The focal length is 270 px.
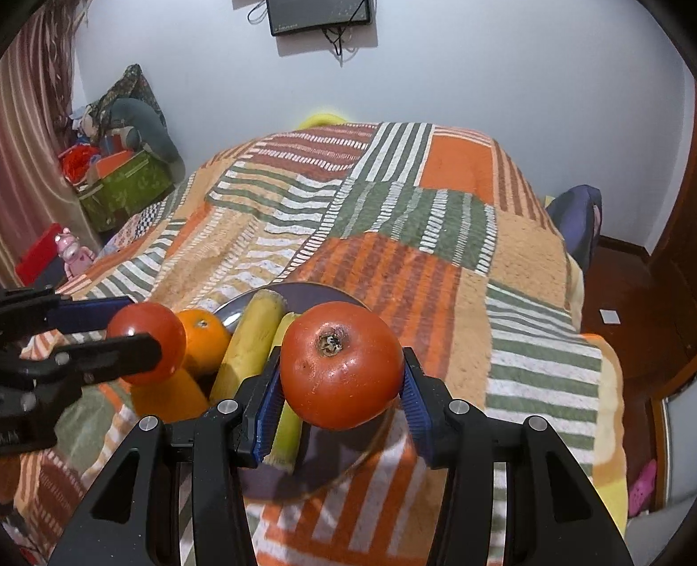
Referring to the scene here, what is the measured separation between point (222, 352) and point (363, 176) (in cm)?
31.3

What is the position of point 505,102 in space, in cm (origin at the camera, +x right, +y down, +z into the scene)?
(65.6, -74.7, 81.6)

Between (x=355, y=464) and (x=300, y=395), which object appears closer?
(x=300, y=395)

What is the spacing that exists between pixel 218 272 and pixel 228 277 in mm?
22

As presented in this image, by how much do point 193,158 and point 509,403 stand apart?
166.4cm

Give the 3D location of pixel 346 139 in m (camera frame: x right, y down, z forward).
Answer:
(-0.001, -0.256, 0.445)

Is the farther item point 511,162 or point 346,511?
point 511,162

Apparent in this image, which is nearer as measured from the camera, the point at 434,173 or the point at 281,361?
the point at 281,361

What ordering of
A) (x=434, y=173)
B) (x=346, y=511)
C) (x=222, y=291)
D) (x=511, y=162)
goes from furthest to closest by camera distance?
1. (x=511, y=162)
2. (x=434, y=173)
3. (x=222, y=291)
4. (x=346, y=511)

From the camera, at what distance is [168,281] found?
27.8 centimetres

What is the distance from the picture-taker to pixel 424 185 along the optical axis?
35.9 cm

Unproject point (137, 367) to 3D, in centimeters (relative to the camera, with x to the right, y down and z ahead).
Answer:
(-9.1, 3.6, 8.8)

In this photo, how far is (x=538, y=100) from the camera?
2.466 ft

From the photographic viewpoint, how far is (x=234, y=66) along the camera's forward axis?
872mm

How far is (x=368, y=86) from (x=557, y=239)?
38.44 inches

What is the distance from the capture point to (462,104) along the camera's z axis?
88.2 cm

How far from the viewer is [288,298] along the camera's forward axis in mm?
247

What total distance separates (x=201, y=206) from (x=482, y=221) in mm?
386

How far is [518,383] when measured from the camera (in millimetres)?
173

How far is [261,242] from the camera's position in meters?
0.34

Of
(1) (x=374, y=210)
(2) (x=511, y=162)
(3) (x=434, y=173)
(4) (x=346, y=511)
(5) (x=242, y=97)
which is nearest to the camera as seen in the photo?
(4) (x=346, y=511)

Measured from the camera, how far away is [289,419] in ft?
0.51

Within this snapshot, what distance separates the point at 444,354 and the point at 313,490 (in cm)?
13.7
